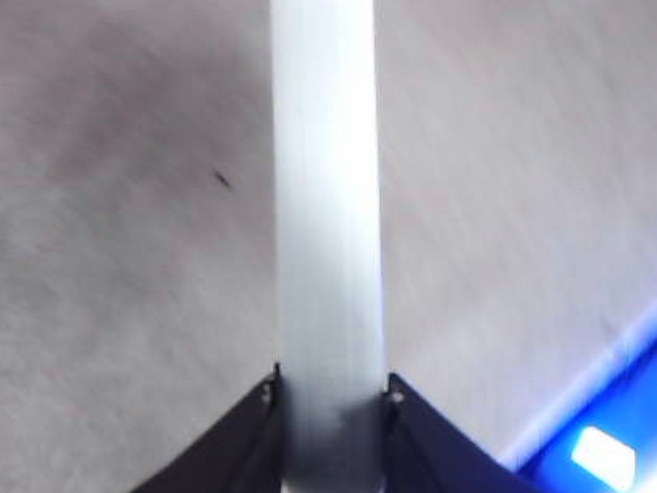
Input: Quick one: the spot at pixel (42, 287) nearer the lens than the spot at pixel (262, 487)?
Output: no
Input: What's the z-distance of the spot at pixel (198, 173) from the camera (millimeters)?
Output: 280
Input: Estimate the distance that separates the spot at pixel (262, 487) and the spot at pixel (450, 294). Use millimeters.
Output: 173
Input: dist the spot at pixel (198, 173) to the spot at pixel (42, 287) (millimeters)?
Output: 74
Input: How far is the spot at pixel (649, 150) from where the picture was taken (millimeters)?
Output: 275
